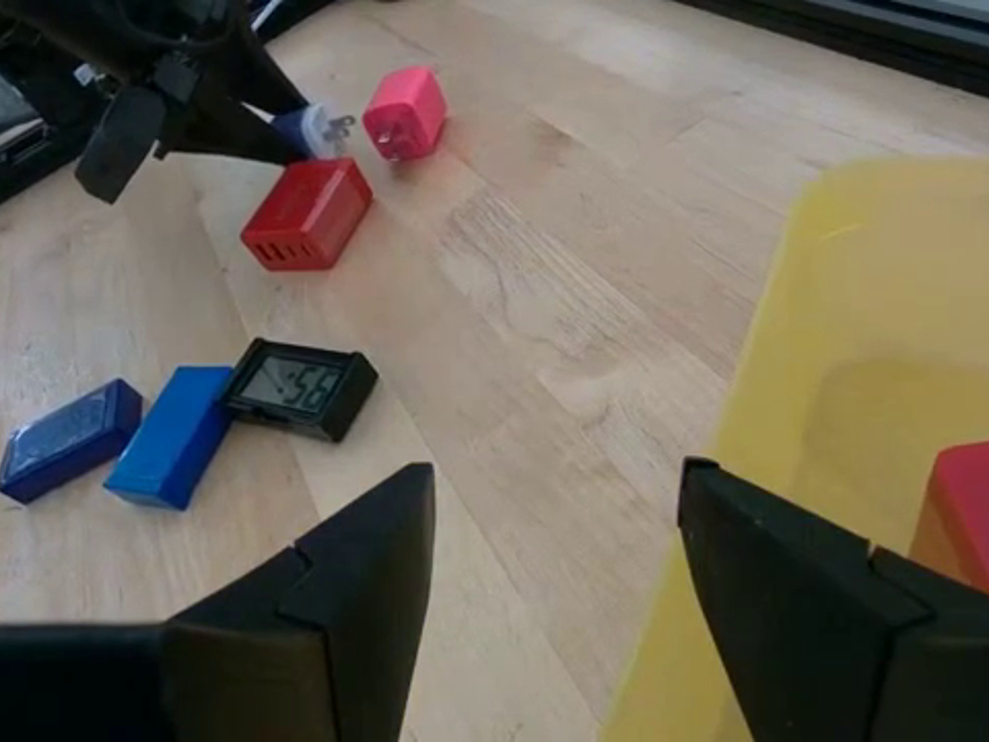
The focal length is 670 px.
Q: Compute the real length of the light blue block near <174, 431>. No need to be exact. Spell it out.
A: six centimetres
Q: Quick check: how far is the yellow tray near <862, 310> from the dark blue block near <73, 437>? No need to be exact. Spell it out.
A: thirty-one centimetres
Q: Compute the depth of the dark blue block near <73, 437> in camera coordinates. No need to be exact. Spell it out.
A: twenty-nine centimetres
